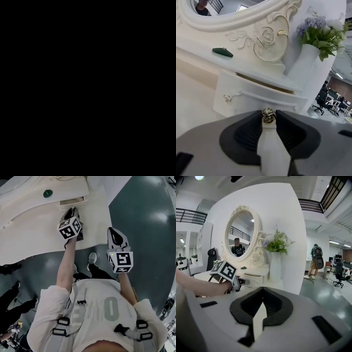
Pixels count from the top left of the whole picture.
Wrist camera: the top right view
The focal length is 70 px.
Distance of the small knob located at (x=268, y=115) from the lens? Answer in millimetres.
around 111 millimetres
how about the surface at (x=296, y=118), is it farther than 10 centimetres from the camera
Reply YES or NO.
NO
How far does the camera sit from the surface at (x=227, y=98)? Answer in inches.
around 4.5 inches
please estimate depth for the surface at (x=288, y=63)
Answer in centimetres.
around 29.3 centimetres
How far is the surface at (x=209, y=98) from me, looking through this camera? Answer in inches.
around 5.8 inches
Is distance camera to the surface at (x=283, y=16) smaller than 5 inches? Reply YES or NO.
NO
